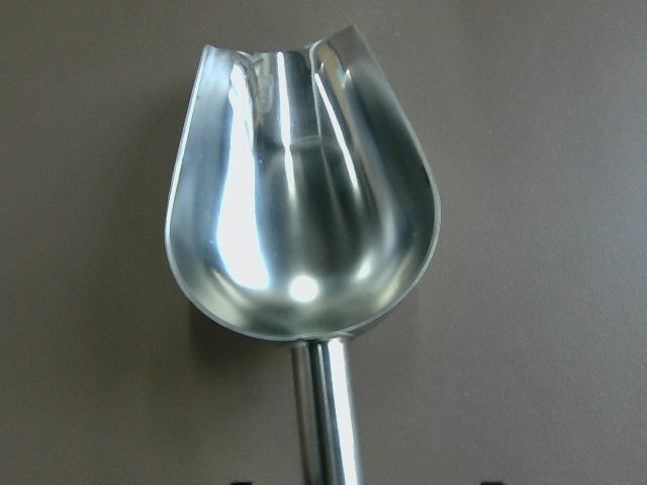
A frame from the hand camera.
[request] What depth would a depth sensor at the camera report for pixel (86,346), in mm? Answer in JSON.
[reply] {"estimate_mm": 199}
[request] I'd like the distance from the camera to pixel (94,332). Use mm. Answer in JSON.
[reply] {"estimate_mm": 200}
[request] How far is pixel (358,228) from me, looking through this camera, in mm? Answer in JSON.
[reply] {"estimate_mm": 189}
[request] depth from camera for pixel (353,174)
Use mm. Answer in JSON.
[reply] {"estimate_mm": 196}
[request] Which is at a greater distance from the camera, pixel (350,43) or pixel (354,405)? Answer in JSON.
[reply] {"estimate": "pixel (350,43)"}
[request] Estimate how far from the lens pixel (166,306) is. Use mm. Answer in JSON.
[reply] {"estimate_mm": 201}
